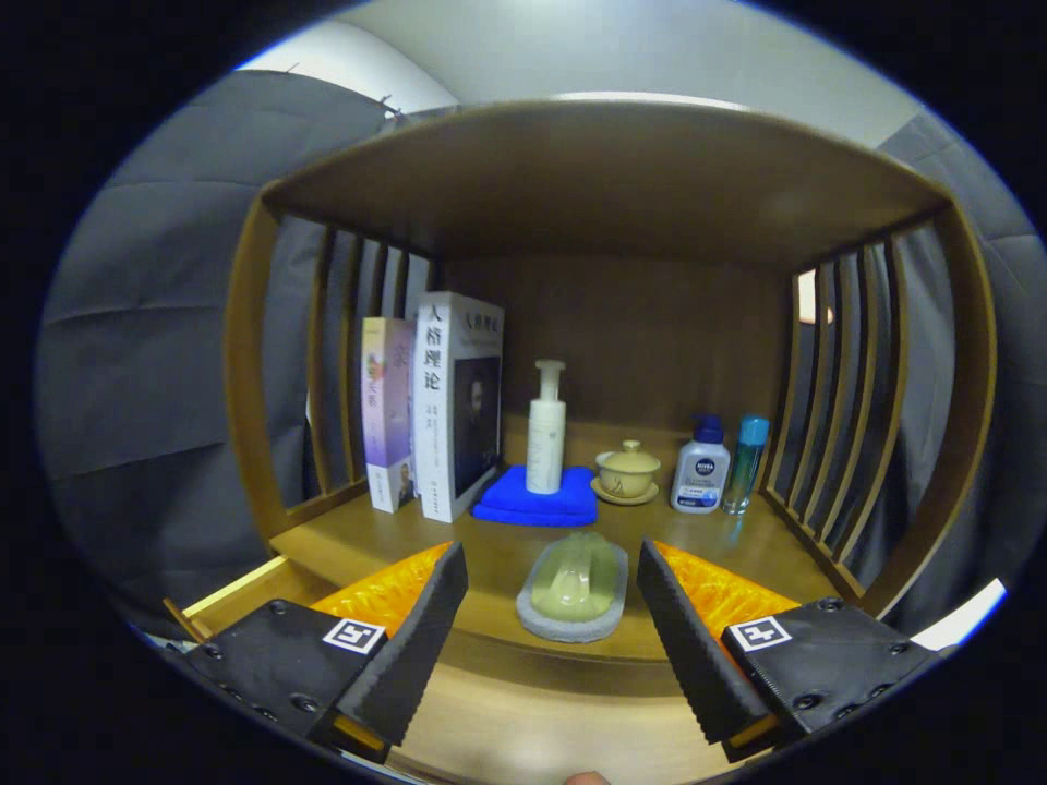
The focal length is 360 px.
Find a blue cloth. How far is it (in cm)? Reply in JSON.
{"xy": [508, 505], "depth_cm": 36.7}
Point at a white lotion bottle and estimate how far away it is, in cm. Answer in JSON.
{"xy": [546, 407], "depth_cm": 40.4}
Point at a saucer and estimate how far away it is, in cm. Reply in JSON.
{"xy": [615, 499], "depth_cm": 40.9}
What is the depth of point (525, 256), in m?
0.474
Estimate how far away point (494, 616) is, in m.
0.217
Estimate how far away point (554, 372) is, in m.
0.402
